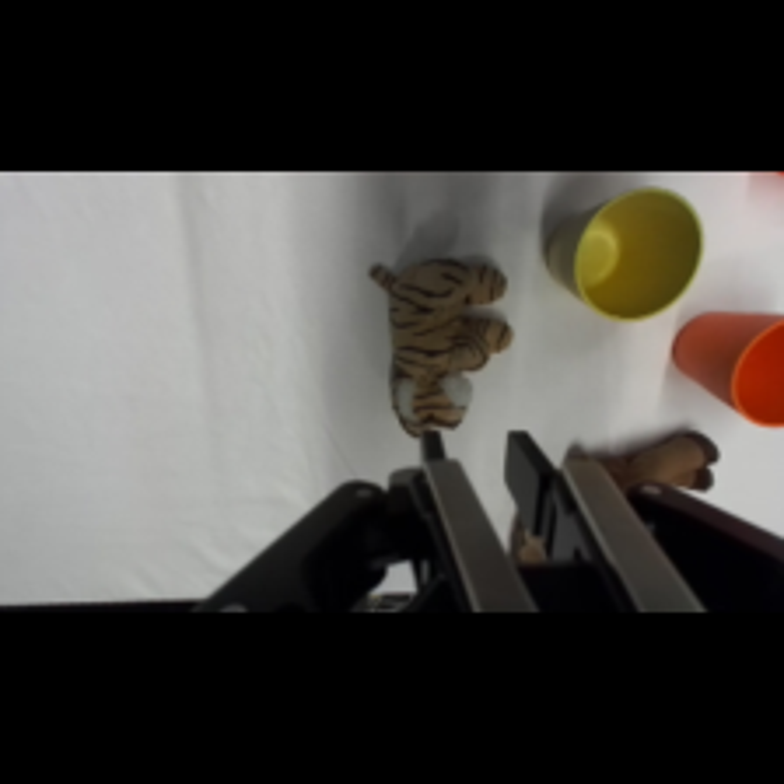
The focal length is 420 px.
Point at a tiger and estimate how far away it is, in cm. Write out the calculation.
Pixel: (439, 341)
Edges: (436, 260), (461, 416)
Size in pixels = sqrt((461 - 436)^2 + (416 - 260)^2) = 158 px
Physical size ≈ 11.8 cm
Depth = focal length * physical size / size in pixels = 420 * 11.8 / 158 = 31.4 cm
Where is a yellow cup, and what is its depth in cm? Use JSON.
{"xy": [631, 253], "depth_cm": 32.9}
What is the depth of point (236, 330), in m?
0.36
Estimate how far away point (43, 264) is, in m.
0.34
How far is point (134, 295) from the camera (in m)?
0.35
